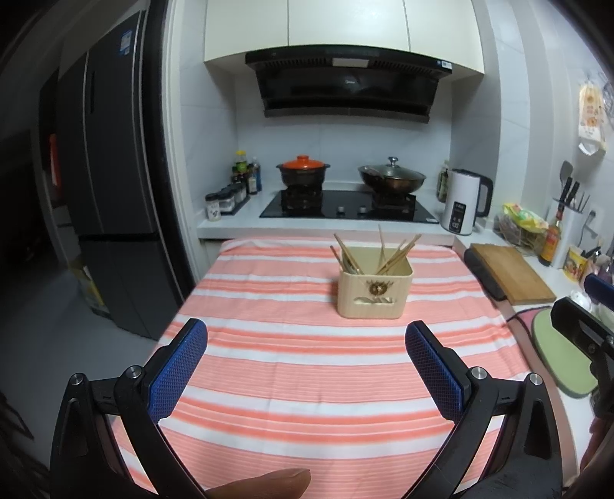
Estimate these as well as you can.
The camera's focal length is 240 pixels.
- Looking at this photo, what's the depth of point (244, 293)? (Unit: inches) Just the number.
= 24.3
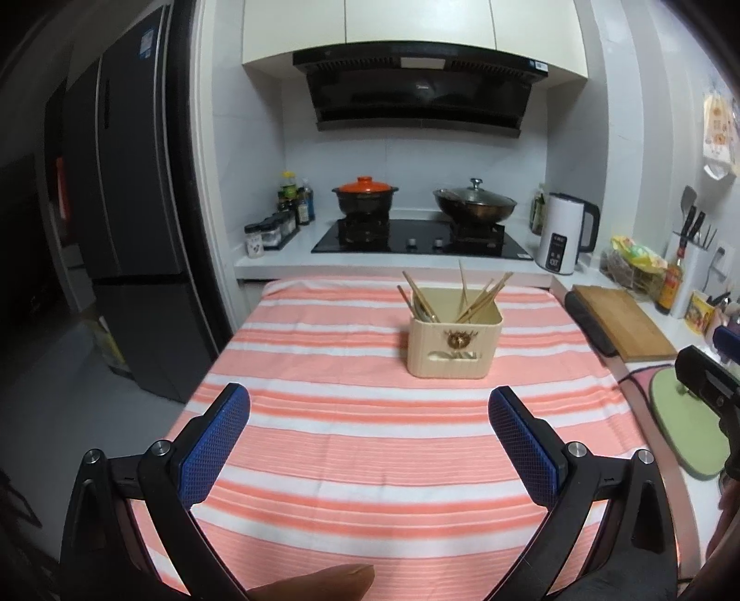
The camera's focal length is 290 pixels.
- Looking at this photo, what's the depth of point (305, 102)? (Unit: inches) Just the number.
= 41.5
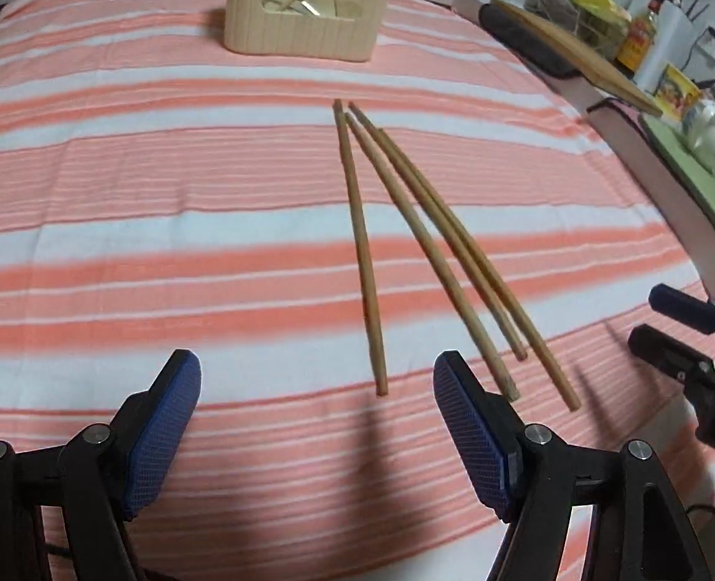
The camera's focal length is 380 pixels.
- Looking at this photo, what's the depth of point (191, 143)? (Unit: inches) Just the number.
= 8.8
